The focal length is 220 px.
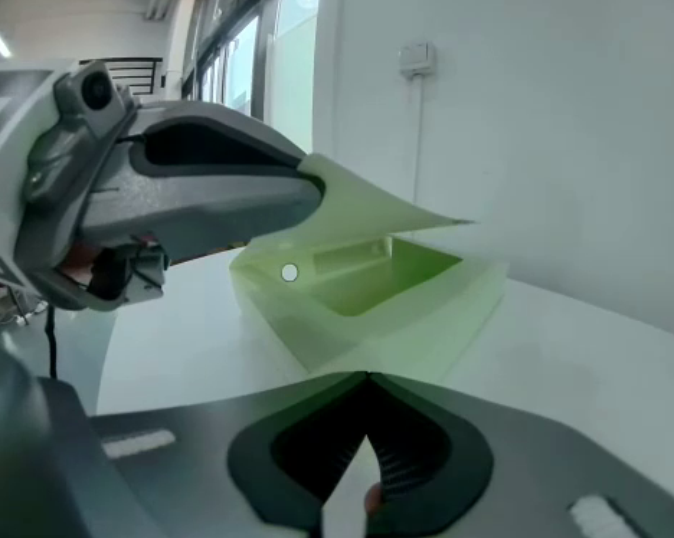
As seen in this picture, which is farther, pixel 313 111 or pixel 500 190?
pixel 313 111

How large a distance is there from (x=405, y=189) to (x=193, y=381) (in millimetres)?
583

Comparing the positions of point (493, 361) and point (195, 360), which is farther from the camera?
point (195, 360)

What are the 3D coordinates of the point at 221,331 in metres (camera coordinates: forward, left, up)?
(0.280, 0.159, -0.085)

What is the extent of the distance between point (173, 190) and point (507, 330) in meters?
0.345

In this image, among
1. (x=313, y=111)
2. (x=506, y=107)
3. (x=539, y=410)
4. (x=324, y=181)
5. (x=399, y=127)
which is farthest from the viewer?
(x=313, y=111)

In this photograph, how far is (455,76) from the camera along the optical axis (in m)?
0.354

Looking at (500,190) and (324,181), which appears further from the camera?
(500,190)

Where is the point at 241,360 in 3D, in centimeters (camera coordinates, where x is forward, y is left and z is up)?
(23.6, 11.2, -10.4)

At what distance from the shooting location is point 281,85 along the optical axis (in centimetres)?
119.8

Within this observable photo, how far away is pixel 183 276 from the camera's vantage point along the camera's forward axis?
432 millimetres

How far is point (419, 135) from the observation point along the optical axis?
1.533 ft

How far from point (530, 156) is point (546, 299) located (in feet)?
0.976

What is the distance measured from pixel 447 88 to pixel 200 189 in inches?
23.00

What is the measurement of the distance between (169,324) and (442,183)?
61.5 centimetres

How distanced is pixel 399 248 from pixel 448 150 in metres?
0.275

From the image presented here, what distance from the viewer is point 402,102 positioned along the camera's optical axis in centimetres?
46.5

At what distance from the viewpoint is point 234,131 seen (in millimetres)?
91

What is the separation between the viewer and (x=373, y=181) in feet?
1.972

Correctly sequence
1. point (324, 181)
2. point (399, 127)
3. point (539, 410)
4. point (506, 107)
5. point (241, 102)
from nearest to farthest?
1. point (324, 181)
2. point (539, 410)
3. point (506, 107)
4. point (399, 127)
5. point (241, 102)

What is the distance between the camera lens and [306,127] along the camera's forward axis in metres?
1.155

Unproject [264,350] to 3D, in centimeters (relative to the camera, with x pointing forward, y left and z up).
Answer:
(24.7, 8.7, -9.5)

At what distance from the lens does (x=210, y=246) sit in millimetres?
84
